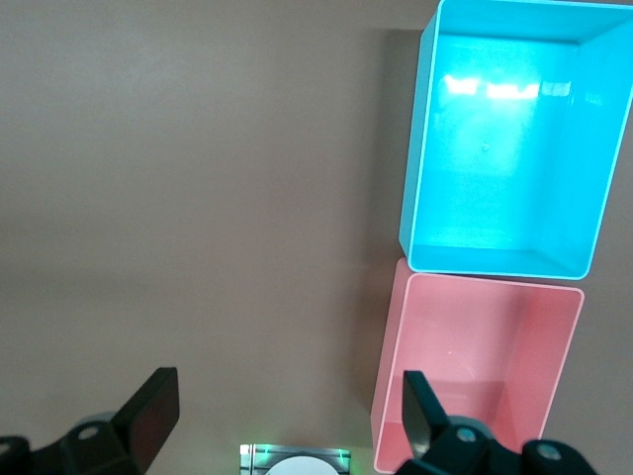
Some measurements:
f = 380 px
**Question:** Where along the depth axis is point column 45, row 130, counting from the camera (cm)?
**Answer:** Looks like 53.9 centimeters.

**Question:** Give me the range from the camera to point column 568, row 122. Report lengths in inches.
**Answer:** 21.3 inches.

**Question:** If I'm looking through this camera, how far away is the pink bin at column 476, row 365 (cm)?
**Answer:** Around 64.2 centimeters.

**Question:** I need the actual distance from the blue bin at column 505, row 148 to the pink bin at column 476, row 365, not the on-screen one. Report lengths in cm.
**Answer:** My estimate is 35.6 centimeters.

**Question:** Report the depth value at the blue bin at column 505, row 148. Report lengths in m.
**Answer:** Maybe 0.559 meters.

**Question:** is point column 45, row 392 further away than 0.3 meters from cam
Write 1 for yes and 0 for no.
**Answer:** 1

